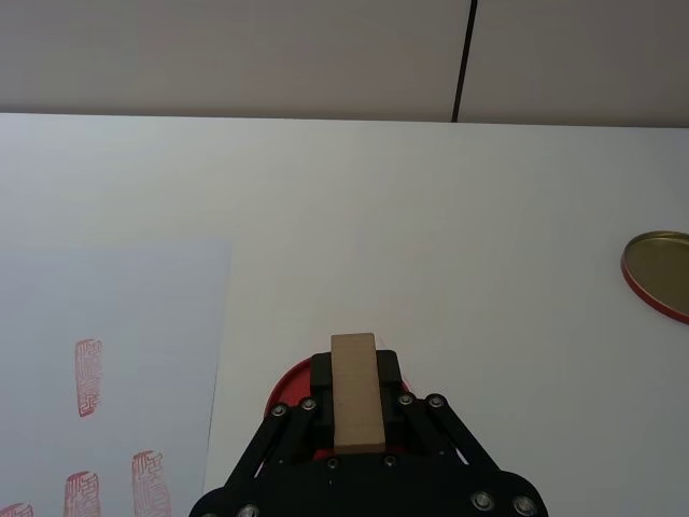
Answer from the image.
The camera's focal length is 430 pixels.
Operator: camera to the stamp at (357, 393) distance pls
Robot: About 15 cm
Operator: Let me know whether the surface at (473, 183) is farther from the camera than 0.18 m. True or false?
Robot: True
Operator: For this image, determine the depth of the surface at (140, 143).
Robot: About 29 cm
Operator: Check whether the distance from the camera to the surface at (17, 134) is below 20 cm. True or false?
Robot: False
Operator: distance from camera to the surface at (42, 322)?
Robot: About 21 cm
